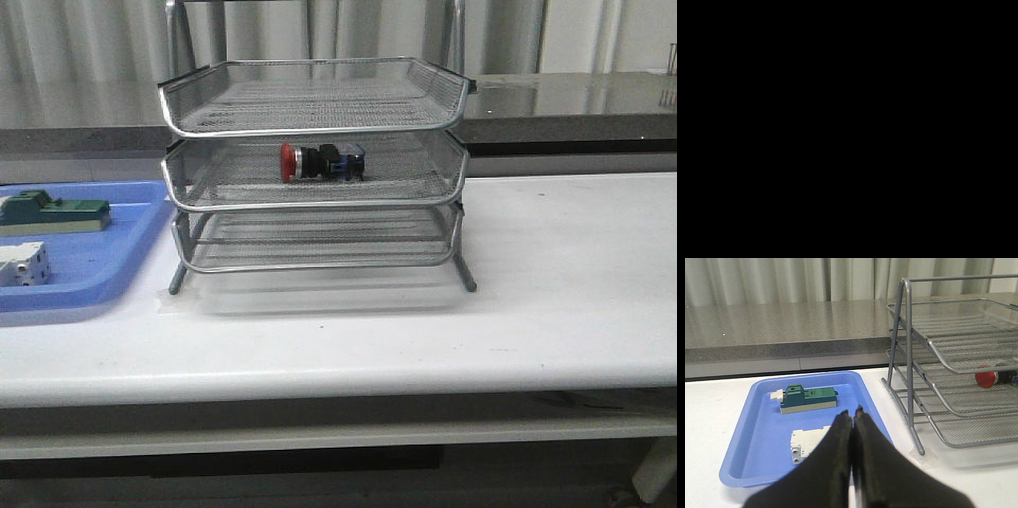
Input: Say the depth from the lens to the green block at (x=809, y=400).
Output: 0.541 m
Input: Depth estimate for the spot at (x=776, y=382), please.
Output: 0.624 m
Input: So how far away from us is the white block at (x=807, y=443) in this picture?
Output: 0.403 m
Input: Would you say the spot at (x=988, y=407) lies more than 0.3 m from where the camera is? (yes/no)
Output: yes
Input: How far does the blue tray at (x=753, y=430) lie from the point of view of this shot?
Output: 0.490 m
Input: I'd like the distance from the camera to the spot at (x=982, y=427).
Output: 0.466 m
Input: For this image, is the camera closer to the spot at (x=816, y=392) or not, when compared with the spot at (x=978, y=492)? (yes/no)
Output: no
